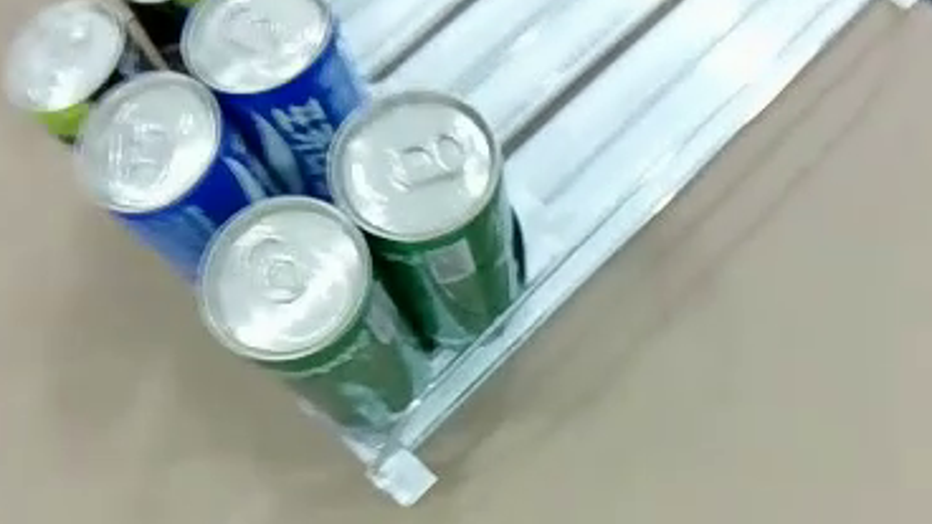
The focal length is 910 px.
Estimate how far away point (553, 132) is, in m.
0.409
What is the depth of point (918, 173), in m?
0.389
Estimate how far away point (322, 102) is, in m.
0.302
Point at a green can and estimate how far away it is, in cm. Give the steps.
Location: (416, 163)
Endpoints: (373, 250), (500, 176)
Span in pixels = sqrt((500 - 373)^2 + (250 - 176)^2) = 147 px
Real span ≈ 4.4 cm
Depth = focal length * real span / span in pixels = 910 * 4.4 / 147 = 27.2 cm
